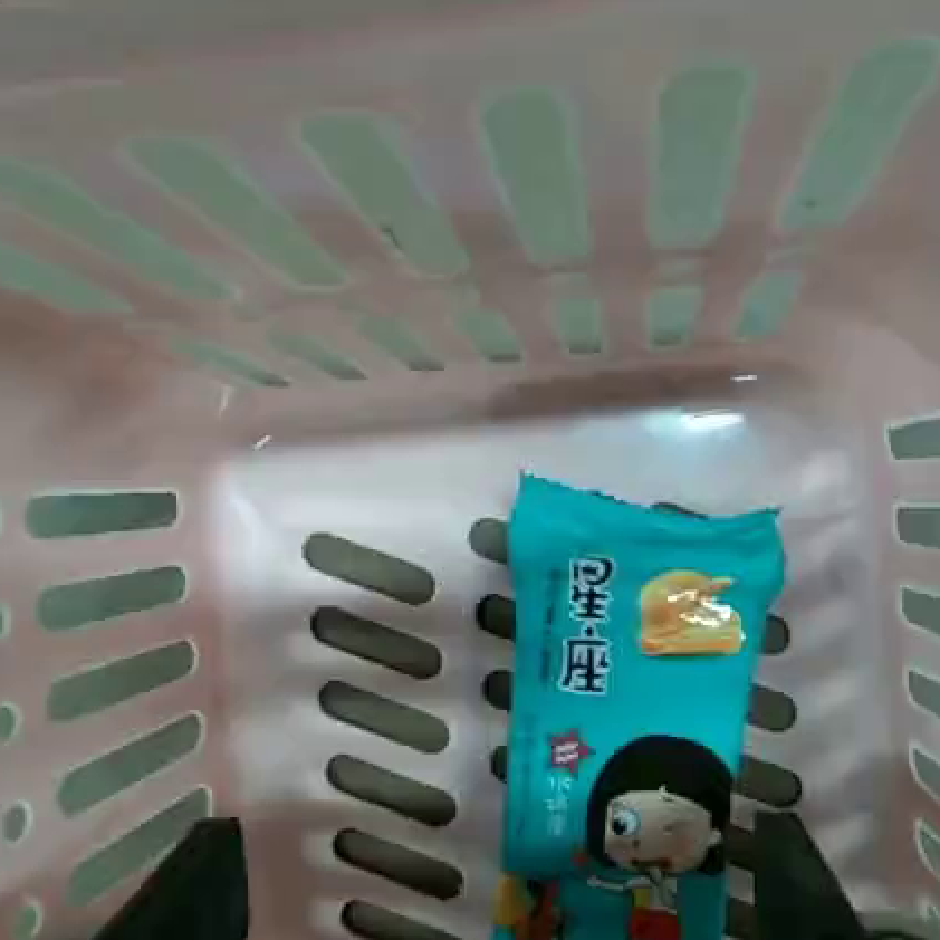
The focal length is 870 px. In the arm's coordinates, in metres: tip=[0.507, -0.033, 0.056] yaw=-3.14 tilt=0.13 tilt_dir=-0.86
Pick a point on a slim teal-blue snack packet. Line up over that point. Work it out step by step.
Slim teal-blue snack packet: pixel (628, 769)
Going straight down, the gripper lands at: (517, 791)
Gap right in the image ≈ 0.021 m
Gap up in the image ≈ 0.005 m
Image right, in the arm's axes = (cos(yaw), sin(yaw)) = (cos(-3.14), sin(-3.14)) = (-1.000, -0.002)
Image up, in the arm's axes = (-sin(yaw), cos(yaw)) = (0.002, -1.000)
Move = gap right × image right + gap up × image up = 0.021 × (-1.000, -0.002) + 0.005 × (0.002, -1.000) = (-0.021, -0.005) m
New position = tip + move = (0.507, -0.033) + (-0.021, -0.005) = (0.486, -0.038) m
Distance to move = √((-0.021)² + (-0.005)²) = 0.022 m
Lined up already (within 0.02 m)? 0.022 ≥ 0.02, so no
